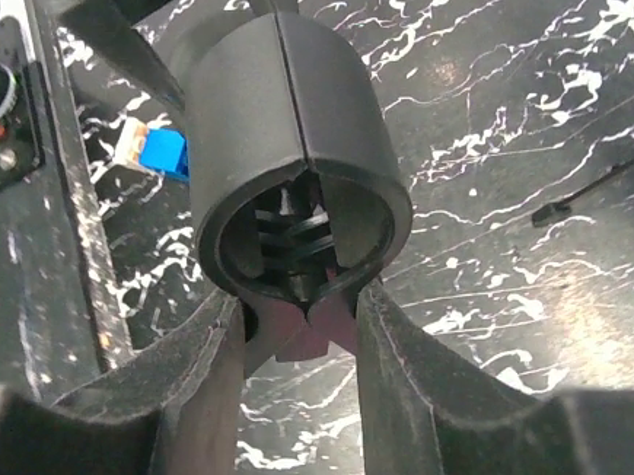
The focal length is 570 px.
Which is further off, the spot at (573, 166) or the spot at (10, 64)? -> The spot at (10, 64)
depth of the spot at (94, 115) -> 0.528 m
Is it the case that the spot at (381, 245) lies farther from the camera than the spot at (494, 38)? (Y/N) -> N
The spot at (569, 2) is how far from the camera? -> 0.383 m
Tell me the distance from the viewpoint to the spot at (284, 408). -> 0.399 m
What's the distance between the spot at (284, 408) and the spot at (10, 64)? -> 0.457 m
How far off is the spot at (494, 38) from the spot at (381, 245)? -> 0.333 m
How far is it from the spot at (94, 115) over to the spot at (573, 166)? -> 0.413 m
